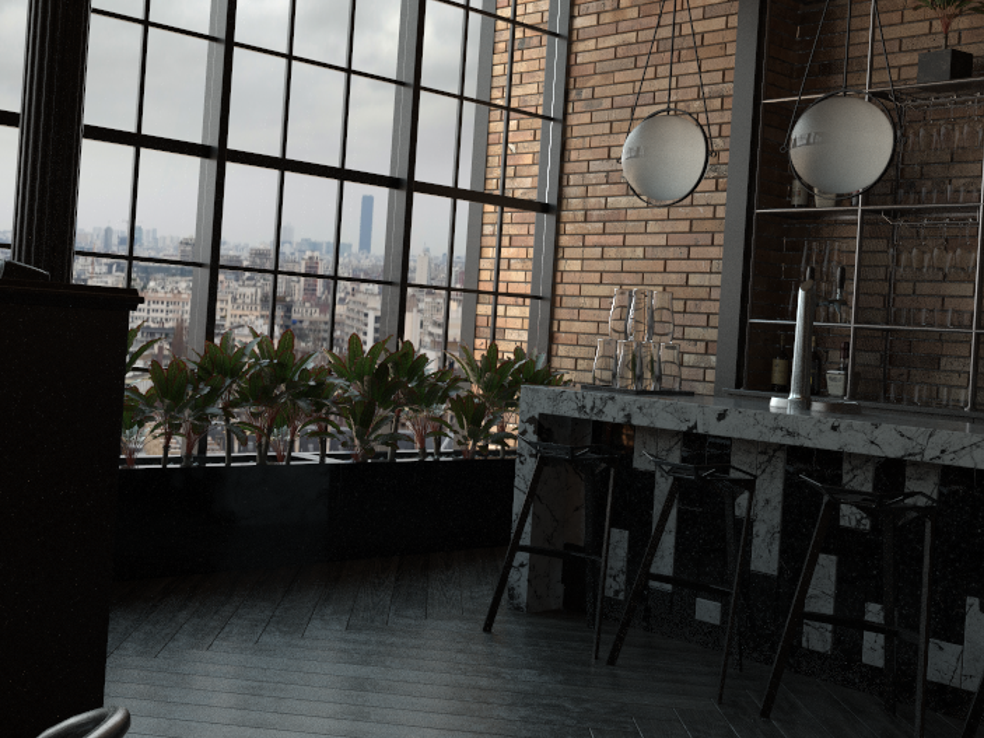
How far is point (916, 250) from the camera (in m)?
5.985
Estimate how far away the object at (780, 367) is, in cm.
646.5
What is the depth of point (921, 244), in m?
5.796
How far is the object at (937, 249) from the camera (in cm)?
594.6
